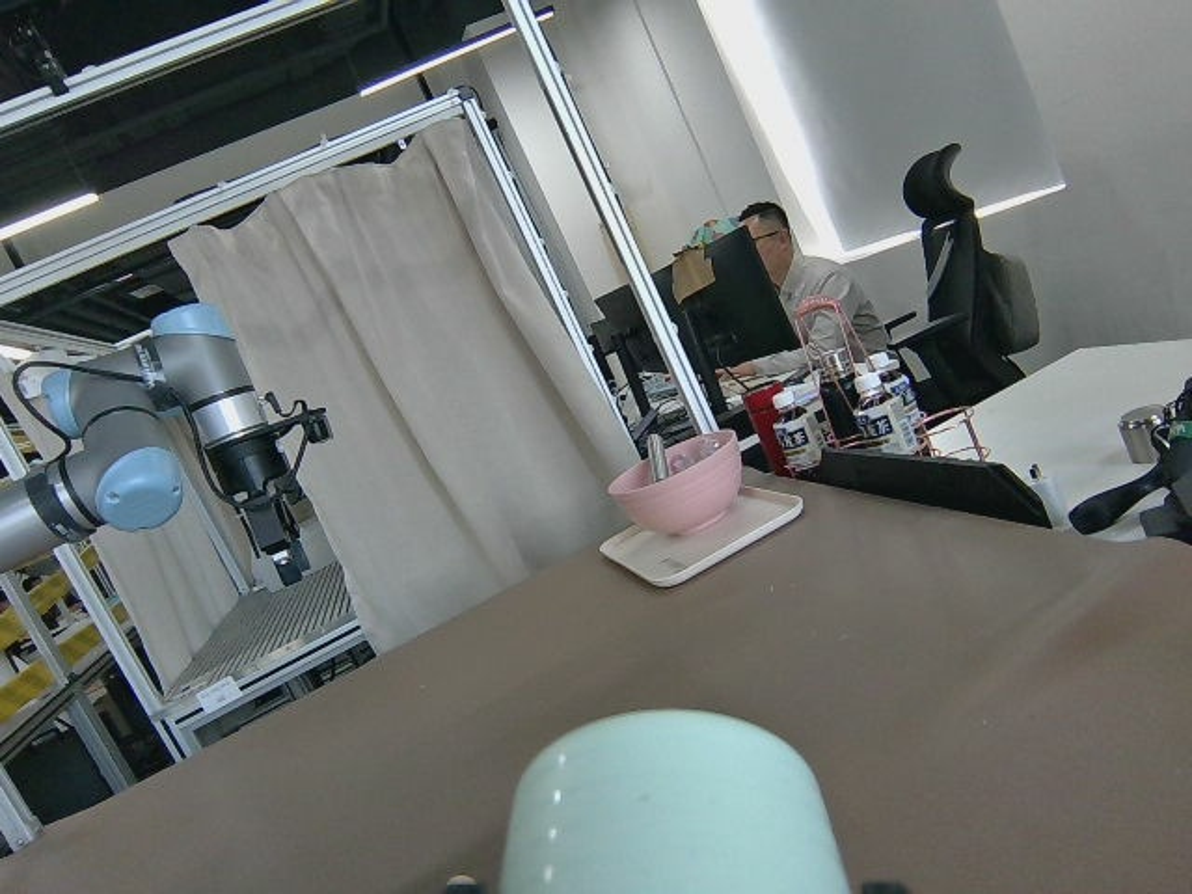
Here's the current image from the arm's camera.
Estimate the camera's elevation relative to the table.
33.3 centimetres

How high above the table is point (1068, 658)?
0.0 centimetres

